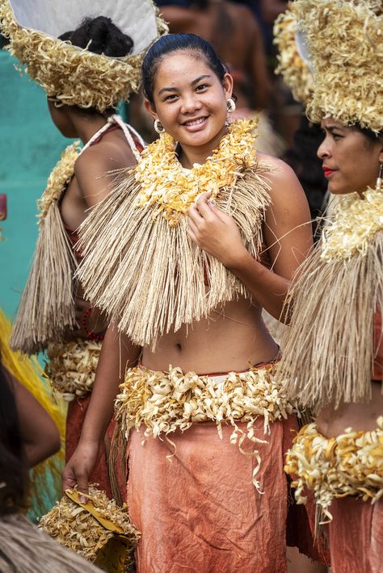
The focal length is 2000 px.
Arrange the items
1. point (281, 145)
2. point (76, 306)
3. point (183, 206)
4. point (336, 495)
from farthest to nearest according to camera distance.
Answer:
1. point (281, 145)
2. point (76, 306)
3. point (183, 206)
4. point (336, 495)

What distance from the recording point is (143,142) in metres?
7.94

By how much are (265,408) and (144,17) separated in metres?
2.99

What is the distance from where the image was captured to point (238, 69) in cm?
1202

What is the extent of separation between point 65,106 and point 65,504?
86.5 inches

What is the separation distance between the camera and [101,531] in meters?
6.12

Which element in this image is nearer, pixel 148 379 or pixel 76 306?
pixel 148 379

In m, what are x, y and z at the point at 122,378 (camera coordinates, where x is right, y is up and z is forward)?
(-0.23, -0.31, 6.72)

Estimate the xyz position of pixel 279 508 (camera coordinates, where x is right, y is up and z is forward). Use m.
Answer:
(0.26, -0.67, 6.02)

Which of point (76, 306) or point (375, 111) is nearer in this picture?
point (375, 111)

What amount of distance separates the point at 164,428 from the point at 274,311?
47 centimetres

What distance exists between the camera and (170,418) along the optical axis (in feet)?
19.5

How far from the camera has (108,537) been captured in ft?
20.0

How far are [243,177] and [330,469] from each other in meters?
1.28

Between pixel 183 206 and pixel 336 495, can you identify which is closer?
pixel 336 495

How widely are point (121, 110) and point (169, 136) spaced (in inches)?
209

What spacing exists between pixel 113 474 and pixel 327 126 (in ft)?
5.79

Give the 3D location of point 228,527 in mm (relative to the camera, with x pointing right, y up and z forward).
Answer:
(109, -715, 5945)

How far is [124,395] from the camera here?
6.29 m

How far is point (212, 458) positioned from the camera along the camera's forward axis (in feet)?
19.5

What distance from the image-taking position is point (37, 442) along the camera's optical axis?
4.86m

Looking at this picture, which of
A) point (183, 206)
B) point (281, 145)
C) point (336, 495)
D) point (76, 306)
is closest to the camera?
point (336, 495)

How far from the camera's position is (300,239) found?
5.97 meters
